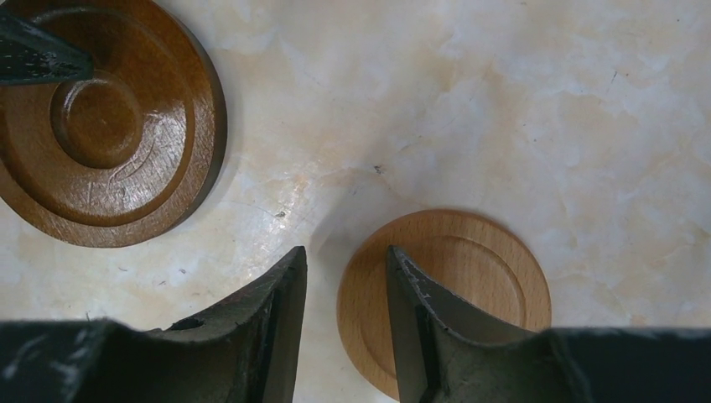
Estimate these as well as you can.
**Please tell me whether point 646,23 or point 141,309 is farther from the camera.**
point 141,309

**Please tell me whether point 452,45 or point 9,211 is farther from the camera.**
point 9,211

**The tan coaster seen at 478,269 is less than 10 inches from camera, true? (Y/N)**
Y

